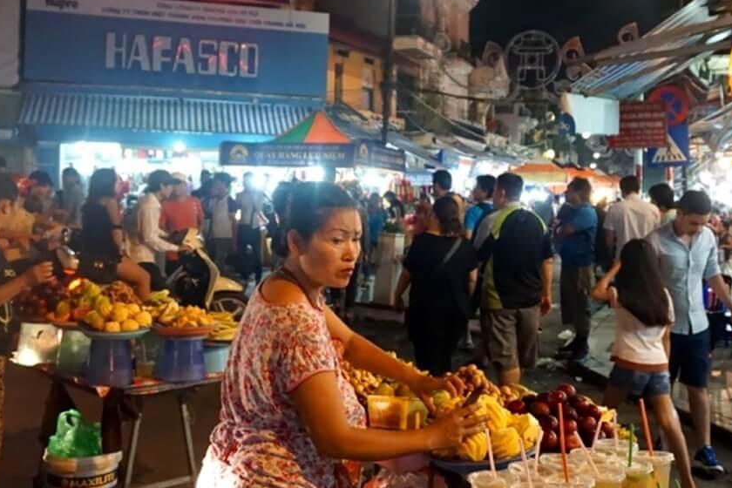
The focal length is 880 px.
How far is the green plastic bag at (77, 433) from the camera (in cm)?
500.8
